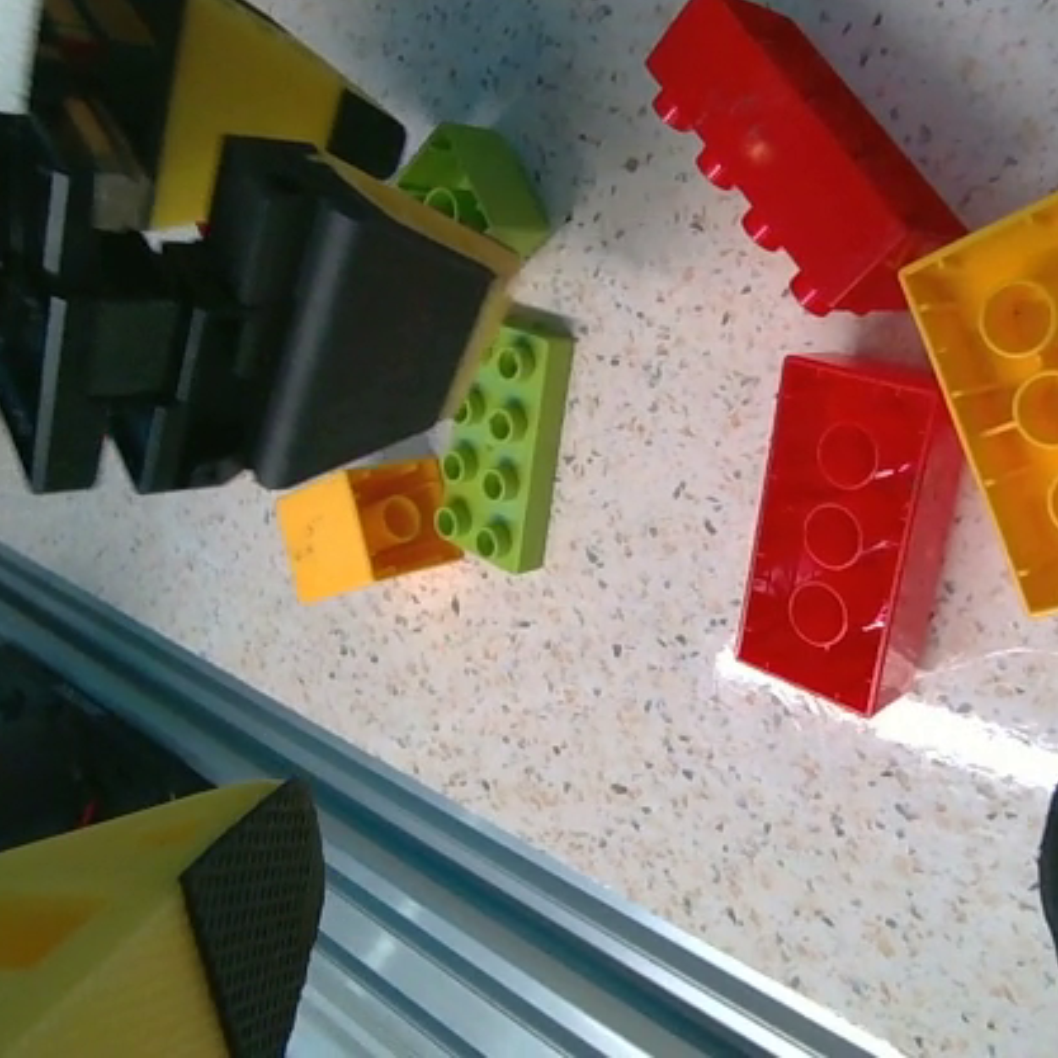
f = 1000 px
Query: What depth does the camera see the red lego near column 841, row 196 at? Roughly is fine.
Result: 0.17 meters, roughly.
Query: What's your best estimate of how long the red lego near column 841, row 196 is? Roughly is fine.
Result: Maybe 0.06 meters.
